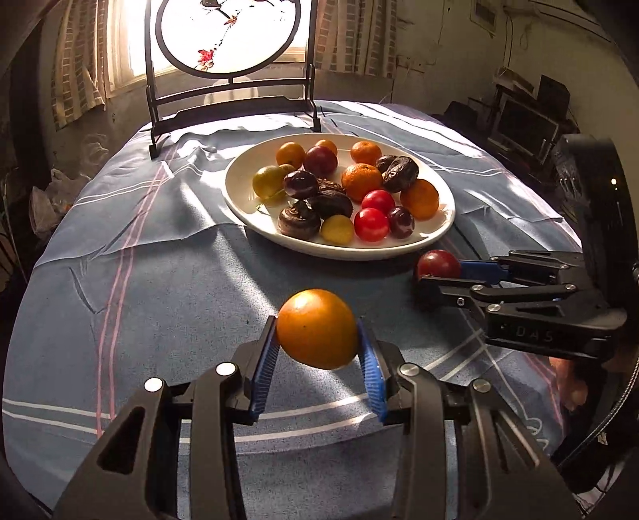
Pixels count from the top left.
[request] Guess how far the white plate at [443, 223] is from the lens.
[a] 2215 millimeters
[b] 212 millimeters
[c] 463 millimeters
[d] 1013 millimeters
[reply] [b]
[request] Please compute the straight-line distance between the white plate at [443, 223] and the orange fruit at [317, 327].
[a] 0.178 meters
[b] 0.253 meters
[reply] [a]
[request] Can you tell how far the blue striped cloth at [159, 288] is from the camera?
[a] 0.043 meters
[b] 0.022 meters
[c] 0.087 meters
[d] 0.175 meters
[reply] [d]
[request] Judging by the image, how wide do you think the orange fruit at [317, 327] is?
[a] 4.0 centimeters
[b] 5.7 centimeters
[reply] [a]
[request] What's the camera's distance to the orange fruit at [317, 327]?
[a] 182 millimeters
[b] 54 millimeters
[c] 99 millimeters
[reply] [c]
